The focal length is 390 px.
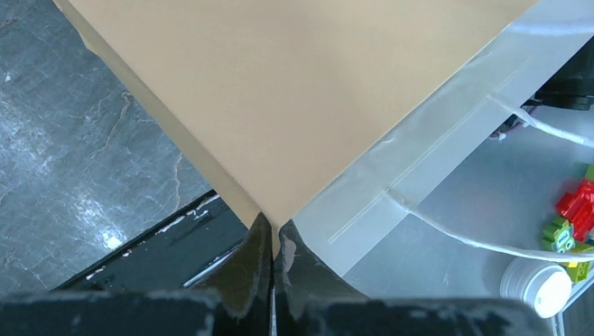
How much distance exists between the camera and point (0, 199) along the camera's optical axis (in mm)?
287

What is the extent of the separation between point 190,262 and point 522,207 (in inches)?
20.00

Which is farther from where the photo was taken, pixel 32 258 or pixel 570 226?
pixel 570 226

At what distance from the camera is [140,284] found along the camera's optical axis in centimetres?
35.4

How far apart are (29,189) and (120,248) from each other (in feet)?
0.292

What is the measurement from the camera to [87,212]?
1.047 ft

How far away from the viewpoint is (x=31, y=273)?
1.016 feet

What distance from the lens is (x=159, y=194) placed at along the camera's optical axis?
1.130ft

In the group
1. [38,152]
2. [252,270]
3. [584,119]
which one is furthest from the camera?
[584,119]

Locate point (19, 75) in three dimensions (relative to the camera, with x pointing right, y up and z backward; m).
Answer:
(-0.203, 0.068, -0.274)

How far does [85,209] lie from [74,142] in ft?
0.188

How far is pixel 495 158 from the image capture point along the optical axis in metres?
0.549

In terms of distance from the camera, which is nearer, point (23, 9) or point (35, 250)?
point (23, 9)

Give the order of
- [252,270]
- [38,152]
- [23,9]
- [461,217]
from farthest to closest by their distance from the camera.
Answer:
[461,217] → [38,152] → [23,9] → [252,270]

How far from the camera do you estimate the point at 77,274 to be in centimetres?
32.8

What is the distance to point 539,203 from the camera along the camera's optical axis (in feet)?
2.061

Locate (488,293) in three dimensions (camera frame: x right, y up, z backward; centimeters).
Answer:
(30.4, -19.9, -62.9)

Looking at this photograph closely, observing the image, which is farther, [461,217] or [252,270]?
[461,217]

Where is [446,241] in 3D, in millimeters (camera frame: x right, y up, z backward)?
(206, -102, -548)

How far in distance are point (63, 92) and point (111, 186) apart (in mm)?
84

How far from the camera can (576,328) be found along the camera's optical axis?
106.55 inches

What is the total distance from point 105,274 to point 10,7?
0.222m
